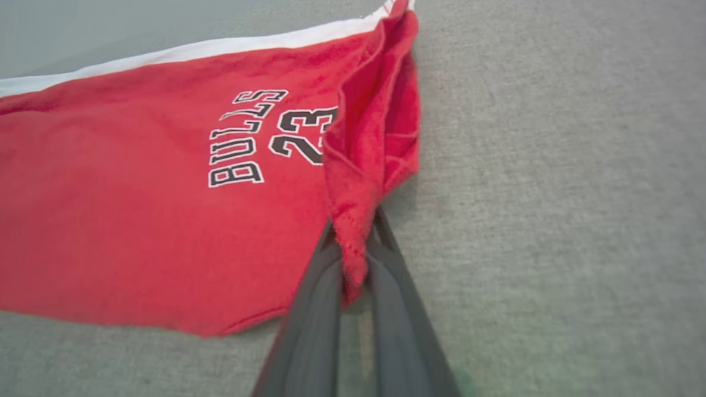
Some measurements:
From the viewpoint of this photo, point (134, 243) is 118 mm away.
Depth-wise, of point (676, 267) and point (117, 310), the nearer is point (676, 267).
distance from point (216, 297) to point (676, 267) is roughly 145 mm
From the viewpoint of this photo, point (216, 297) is 103 mm away.
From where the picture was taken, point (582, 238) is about 88 mm away.
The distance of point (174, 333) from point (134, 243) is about 41 mm.
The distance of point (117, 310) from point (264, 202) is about 70 mm.
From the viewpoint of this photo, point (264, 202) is 115 mm away.
